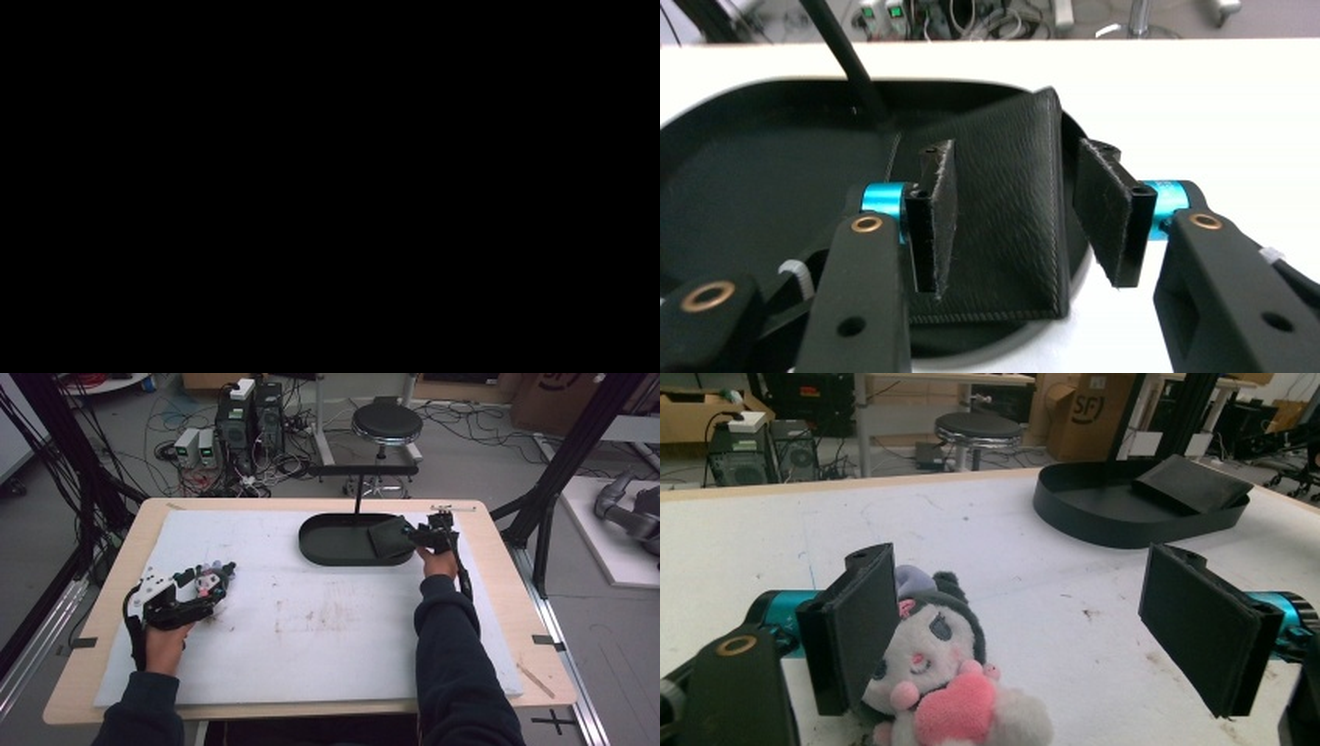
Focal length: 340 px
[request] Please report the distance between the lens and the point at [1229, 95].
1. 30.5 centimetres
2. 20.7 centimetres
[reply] 2
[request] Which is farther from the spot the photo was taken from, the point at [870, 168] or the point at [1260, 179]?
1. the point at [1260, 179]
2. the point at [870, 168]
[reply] 2
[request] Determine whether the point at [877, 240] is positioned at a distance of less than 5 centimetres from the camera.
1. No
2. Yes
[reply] 1
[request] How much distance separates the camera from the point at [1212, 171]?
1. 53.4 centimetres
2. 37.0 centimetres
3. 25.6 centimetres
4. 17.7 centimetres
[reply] 4
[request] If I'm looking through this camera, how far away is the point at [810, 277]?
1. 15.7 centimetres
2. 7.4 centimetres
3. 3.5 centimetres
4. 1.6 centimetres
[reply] 2
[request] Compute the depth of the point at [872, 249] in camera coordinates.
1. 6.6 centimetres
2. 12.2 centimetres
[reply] 1
